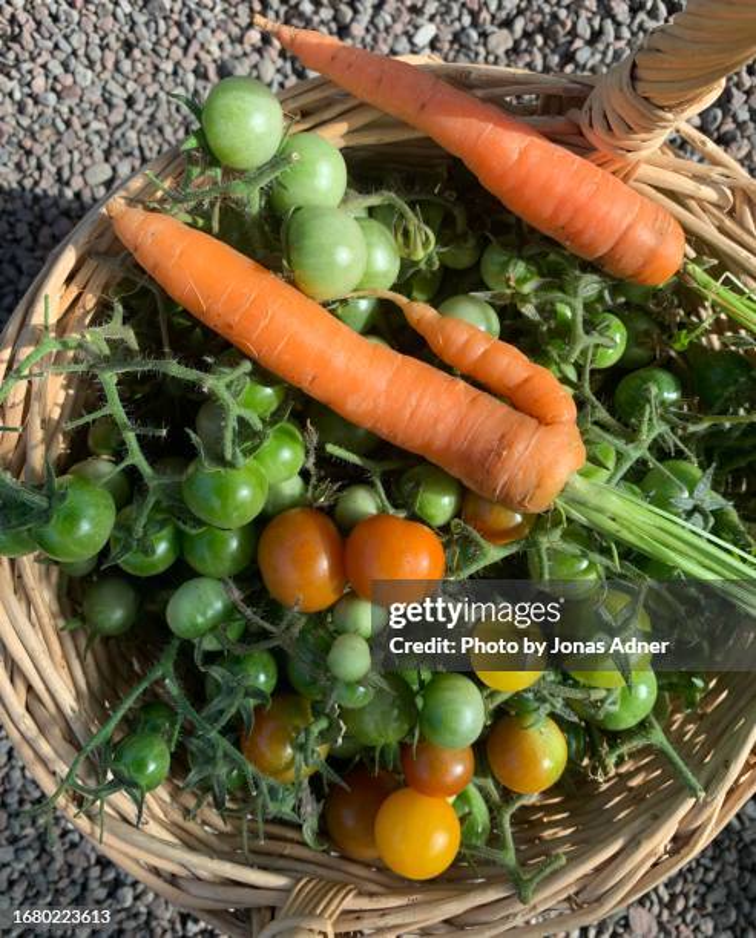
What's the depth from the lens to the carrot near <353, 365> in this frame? 415 mm.
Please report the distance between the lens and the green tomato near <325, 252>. 388 mm.
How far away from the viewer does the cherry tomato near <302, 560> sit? 396 mm.
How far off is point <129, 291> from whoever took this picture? 423 mm.
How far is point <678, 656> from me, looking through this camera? 432 mm.
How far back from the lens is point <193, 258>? 404 mm.
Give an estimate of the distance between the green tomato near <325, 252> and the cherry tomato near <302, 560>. 85 mm.
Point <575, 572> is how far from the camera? 408 mm.
